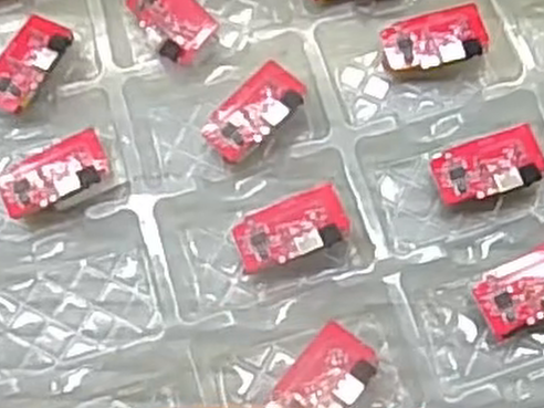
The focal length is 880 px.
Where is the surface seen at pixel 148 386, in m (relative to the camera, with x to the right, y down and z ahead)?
(-0.038, 0.057, 0.279)

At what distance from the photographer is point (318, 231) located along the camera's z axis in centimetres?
27.7

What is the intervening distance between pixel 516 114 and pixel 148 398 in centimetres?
15.2

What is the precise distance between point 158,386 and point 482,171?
0.401 ft

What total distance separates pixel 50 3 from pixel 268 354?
0.15m

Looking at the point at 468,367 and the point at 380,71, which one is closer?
the point at 468,367

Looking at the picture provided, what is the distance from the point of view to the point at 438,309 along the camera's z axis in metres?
0.28

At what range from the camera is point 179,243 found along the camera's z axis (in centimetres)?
29.3

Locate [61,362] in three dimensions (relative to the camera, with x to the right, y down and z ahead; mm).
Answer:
(-66, 50, 285)

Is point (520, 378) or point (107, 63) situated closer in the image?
point (520, 378)

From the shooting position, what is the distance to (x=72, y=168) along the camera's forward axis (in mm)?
297

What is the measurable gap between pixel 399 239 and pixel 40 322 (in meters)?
0.12

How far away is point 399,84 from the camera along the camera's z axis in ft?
1.00

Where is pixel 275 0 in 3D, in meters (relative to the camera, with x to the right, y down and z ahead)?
(0.002, -0.074, 0.322)

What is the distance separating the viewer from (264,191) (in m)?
0.29

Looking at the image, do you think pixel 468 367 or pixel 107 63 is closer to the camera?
pixel 468 367

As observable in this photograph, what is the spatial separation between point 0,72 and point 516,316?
191 mm

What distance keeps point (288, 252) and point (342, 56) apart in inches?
3.06

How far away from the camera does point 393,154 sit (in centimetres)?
29.7

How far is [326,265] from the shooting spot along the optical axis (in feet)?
0.94

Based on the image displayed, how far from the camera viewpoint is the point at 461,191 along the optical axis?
280 mm
